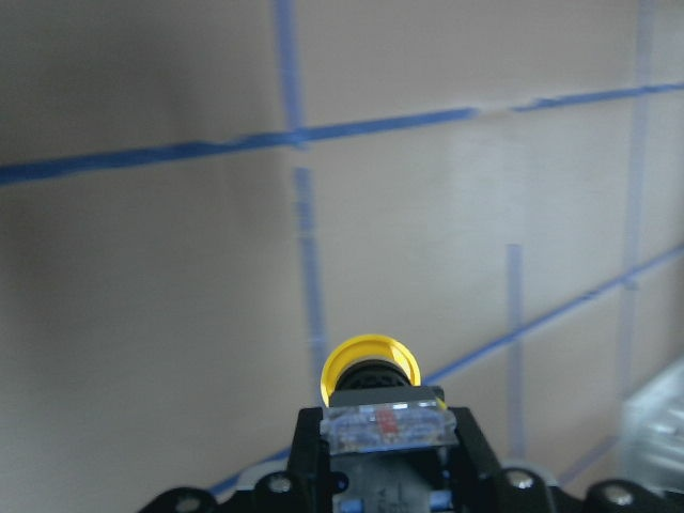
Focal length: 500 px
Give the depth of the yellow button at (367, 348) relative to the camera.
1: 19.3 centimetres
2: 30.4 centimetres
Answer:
1
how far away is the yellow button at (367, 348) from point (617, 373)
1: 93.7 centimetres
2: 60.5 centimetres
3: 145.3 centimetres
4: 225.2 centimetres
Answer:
2
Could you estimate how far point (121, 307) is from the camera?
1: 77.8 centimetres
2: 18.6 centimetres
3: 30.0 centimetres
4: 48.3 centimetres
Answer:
3
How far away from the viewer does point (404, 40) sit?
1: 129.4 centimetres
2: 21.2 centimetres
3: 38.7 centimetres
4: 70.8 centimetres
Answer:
3
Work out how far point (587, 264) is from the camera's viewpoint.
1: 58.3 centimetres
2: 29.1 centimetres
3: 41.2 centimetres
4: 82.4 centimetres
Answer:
1
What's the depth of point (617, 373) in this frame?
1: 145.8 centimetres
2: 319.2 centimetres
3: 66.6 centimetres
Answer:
3
